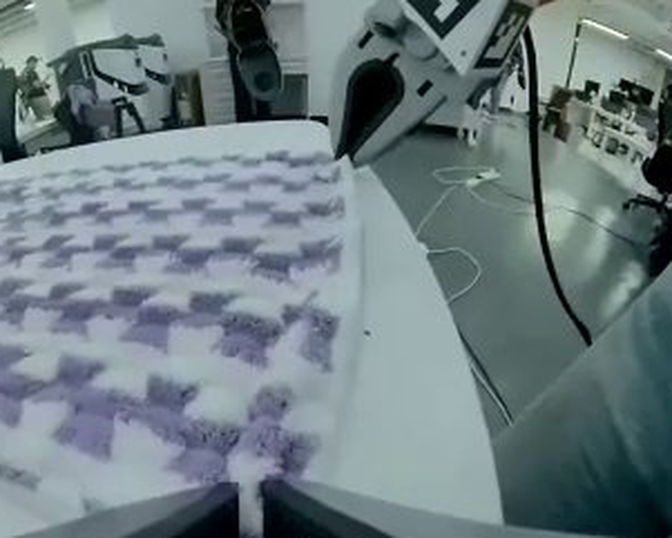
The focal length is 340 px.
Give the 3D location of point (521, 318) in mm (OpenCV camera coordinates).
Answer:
(1027, 244, 1834)

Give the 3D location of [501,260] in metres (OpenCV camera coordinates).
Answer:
(1.085, -0.074, 2.240)

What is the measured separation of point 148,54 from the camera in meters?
3.09

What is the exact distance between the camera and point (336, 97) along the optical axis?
31.2 cm

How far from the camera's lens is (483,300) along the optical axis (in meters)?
1.91

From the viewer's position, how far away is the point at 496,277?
2.09 metres

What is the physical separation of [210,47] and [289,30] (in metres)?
0.92

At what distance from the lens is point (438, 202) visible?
9.198 ft

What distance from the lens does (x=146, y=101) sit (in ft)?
10.03

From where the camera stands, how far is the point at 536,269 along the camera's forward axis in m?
2.21

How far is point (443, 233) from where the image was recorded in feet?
7.98

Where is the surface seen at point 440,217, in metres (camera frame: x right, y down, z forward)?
(0.786, -0.386, 2.602)

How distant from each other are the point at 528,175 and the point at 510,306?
223.5 centimetres

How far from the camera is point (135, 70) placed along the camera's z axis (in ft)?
9.12
